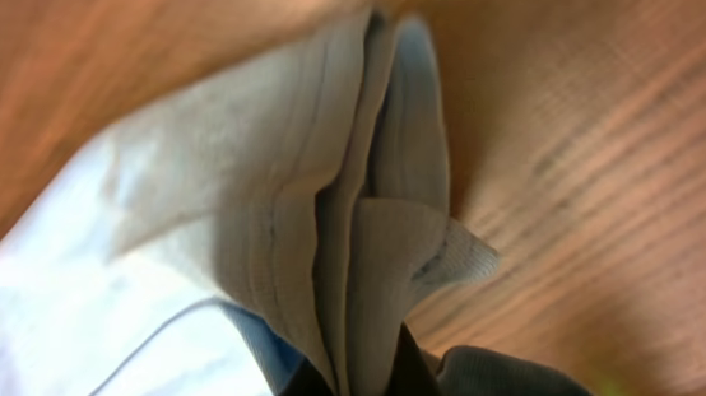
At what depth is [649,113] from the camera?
137mm

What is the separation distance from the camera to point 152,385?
0.241m

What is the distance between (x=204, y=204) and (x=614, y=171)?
160mm

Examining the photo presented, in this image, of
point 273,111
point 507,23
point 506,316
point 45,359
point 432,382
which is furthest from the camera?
point 45,359

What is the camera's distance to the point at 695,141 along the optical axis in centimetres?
14.0

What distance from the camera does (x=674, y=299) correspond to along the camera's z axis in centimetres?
17.6

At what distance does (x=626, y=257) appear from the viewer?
168 millimetres

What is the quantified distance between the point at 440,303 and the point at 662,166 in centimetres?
10.5

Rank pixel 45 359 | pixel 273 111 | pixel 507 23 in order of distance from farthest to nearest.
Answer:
pixel 45 359 > pixel 273 111 > pixel 507 23

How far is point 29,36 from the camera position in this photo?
0.493 feet

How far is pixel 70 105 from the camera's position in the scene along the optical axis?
0.535 ft

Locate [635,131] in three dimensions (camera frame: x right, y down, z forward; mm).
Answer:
(99, -23, 141)

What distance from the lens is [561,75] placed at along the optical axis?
134mm

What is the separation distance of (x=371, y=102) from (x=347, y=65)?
1.5 centimetres

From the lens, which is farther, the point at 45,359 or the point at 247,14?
the point at 45,359

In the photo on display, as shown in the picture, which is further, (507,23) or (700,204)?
(700,204)

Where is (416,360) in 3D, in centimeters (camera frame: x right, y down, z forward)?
(1.1, 2.8, 7.1)

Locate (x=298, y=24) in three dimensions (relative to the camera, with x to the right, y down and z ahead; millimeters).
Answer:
(-18, -58, 136)

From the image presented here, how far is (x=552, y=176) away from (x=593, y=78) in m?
0.038

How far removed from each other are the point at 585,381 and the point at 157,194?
225 millimetres

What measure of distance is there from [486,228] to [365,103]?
0.241ft

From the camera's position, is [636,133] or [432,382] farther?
[636,133]

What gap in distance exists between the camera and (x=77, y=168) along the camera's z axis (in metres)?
0.176
